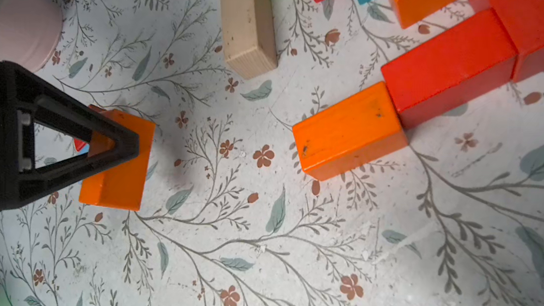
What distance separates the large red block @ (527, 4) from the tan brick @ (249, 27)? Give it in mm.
Approx. 165 mm.
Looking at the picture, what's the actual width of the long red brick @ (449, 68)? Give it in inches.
Approx. 1.4 in.
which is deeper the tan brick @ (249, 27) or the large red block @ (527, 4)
The tan brick.
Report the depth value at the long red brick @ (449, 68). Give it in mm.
Approx. 171 mm.
